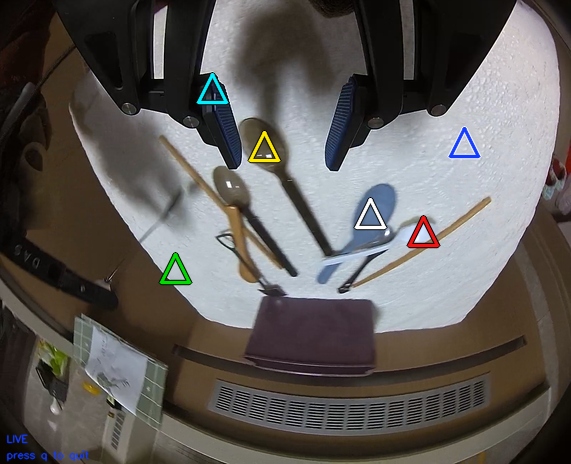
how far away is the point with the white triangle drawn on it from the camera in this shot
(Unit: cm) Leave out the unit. 18.3
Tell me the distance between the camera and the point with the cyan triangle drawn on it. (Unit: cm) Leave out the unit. 6.5
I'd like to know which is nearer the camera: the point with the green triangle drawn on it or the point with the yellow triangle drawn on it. point with the yellow triangle drawn on it
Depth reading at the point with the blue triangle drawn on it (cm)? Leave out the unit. 12.9
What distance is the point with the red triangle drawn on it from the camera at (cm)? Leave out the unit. 19.6
